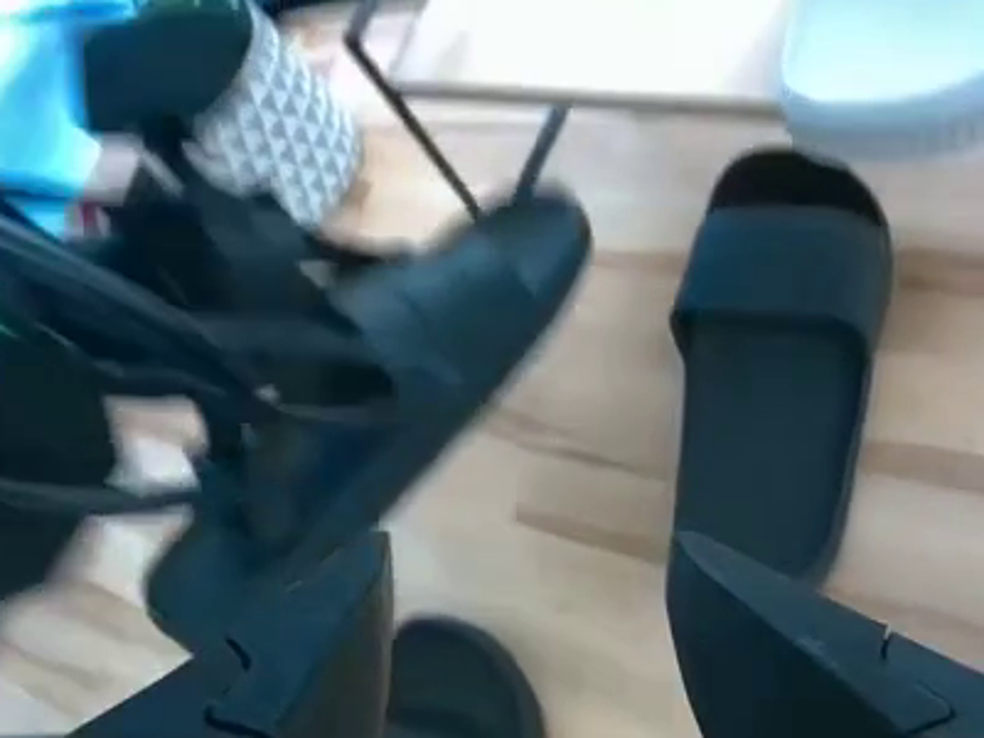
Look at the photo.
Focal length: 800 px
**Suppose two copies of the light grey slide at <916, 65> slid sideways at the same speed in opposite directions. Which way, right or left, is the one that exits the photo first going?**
right

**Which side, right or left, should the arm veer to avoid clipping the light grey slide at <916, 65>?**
left

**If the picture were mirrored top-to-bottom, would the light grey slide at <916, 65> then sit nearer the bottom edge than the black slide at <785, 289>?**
yes

